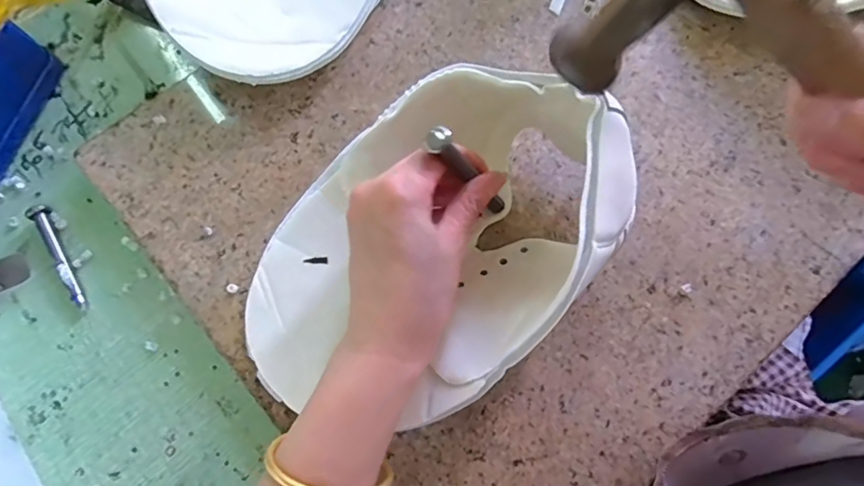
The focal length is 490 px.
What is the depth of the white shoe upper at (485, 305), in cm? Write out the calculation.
Edges: (577, 92), (294, 409)
Real size ≈ 22.6 cm
Apparent size = √((577 - 294)² + (409 - 92)²) = 425 px
Distance from the camera = focal length × real size / apparent size = 490 × 22.6 / 425 = 26.1 cm
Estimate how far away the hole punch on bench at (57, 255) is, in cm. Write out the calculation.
Edges: (34, 206), (88, 305)
Real size ≈ 7.4 cm
Apparent size = √((88 - 34)² + (305 - 206)²) = 113 px
Distance from the camera = focal length × real size / apparent size = 490 × 7.4 / 113 = 32.1 cm
